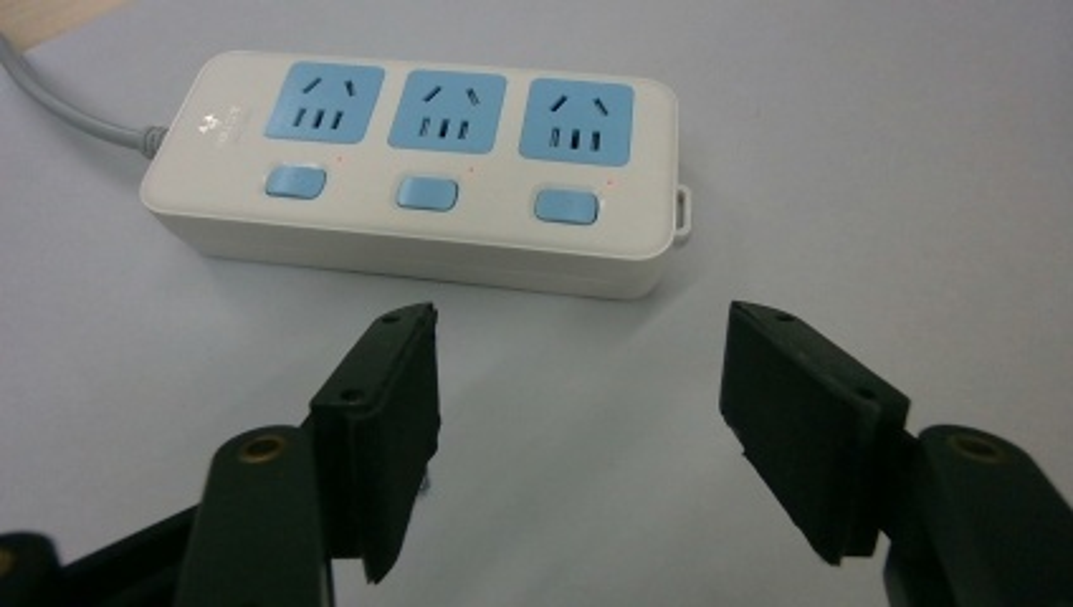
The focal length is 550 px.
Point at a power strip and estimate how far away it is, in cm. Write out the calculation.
Location: (418, 165)
Endpoints: (155, 153), (690, 192)
Span in pixels = √((690 − 155)² + (192 − 153)²) = 536 px
True span ≈ 17.9 cm
Distance = focal length × true span / span in pixels = 550 × 17.9 / 536 = 18.4 cm
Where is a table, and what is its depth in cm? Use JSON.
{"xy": [889, 190], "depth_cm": 20.0}
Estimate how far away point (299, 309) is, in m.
0.184
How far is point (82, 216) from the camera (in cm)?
20.4
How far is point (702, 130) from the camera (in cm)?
21.3
